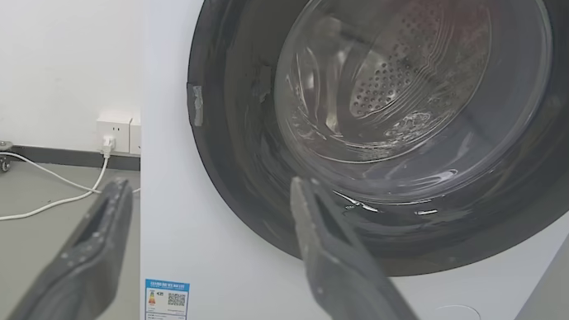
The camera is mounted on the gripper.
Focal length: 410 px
> distance point [220, 256] and point [541, 219]
Answer in meters. Round it. Digits only.
0.42
> Identify the one closer to the camera: point [220, 256] or point [52, 87].
point [220, 256]
> does the camera sit more than 0.4 meters from point [430, 87]
Yes.
